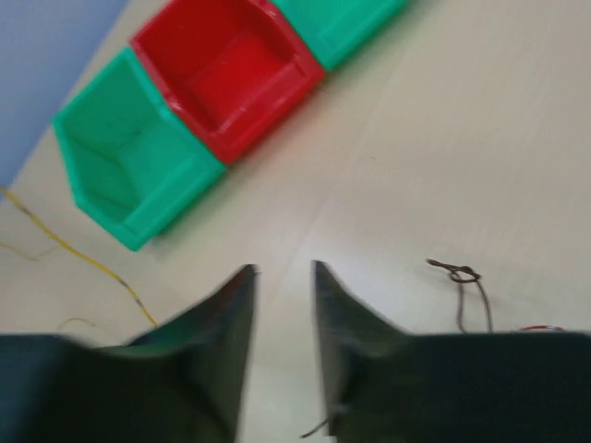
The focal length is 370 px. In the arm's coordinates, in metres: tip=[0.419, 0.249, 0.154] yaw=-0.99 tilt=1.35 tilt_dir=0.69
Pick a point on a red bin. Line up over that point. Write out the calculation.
Red bin: at (228, 64)
Where the gripper would land: (369, 323)
Offset right in the picture ~ -0.129 m
Offset up in the picture ~ 0.296 m
Picture right, in the arm's axes = (cos(yaw), sin(yaw)) = (cos(-0.99), sin(-0.99)) = (0.549, -0.836)
Picture up, in the arm's axes = (-sin(yaw), cos(yaw)) = (0.836, 0.549)
Move = offset right * picture right + offset up * picture up = -0.129 * (0.549, -0.836) + 0.296 * (0.836, 0.549) = (0.177, 0.270) m
Goal = tip + move = (0.419, 0.249) + (0.177, 0.270) = (0.596, 0.519) m
Distance to move = sqrt(0.177**2 + 0.270**2) = 0.323 m
Already lined up (within 0.02 m)? 0.323 >= 0.02, so no
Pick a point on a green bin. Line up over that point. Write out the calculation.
Green bin: at (138, 166)
Where the gripper would land: (369, 323)
Offset right in the picture ~ -0.250 m
Offset up in the picture ~ 0.197 m
Picture right, in the arm's axes = (cos(yaw), sin(yaw)) = (cos(-0.99), sin(-0.99)) = (0.549, -0.836)
Picture up, in the arm's axes = (-sin(yaw), cos(yaw)) = (0.836, 0.549)
Move = offset right * picture right + offset up * picture up = -0.250 * (0.549, -0.836) + 0.197 * (0.836, 0.549) = (0.027, 0.317) m
Goal = tip + move = (0.419, 0.249) + (0.027, 0.317) = (0.446, 0.566) m
Distance to move = sqrt(0.027**2 + 0.317**2) = 0.318 m
Already lined up (within 0.02 m)? 0.318 >= 0.02, so no
